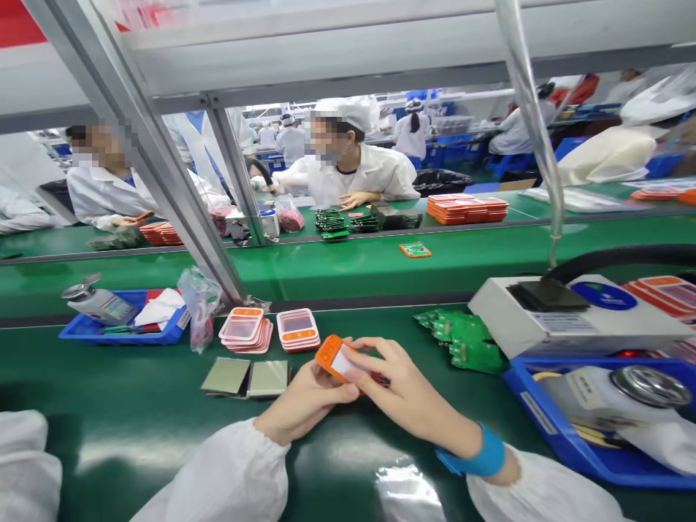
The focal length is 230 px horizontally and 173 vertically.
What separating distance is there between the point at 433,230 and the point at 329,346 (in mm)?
701

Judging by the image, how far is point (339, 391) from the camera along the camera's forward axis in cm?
25.2

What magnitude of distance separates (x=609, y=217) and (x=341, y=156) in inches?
34.38

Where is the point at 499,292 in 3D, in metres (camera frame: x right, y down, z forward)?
(0.223, 0.064, 0.408)

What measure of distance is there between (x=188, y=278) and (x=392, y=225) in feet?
2.12

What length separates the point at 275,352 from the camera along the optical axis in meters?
0.40

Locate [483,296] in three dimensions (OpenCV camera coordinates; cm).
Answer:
(22.2, 8.1, 45.1)

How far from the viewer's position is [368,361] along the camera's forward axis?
0.28 m

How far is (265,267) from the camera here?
0.81m

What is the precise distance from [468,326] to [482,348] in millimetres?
44

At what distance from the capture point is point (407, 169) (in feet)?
3.21

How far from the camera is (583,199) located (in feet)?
3.38

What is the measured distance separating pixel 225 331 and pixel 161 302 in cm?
16.4

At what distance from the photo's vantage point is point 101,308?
1.176 ft

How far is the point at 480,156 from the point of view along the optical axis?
15.084 feet

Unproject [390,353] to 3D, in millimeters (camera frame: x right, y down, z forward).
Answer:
(47, 148, 295)

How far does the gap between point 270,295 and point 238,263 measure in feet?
0.75

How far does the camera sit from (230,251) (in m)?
0.77
